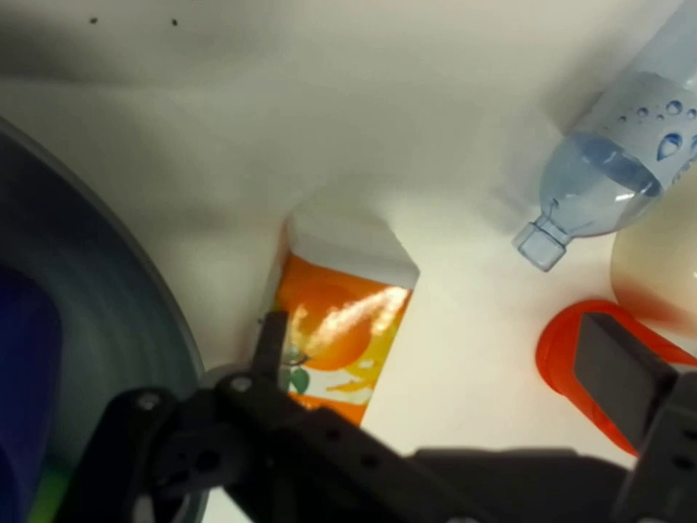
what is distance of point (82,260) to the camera Approx. 171mm.
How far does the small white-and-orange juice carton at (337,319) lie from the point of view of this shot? Approx. 157mm.
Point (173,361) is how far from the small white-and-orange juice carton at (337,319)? Approx. 59mm.
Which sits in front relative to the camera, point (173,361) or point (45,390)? Point (45,390).
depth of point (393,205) Approx. 198mm.
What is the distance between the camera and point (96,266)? Approx. 170mm.
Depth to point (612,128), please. Approx. 175mm.
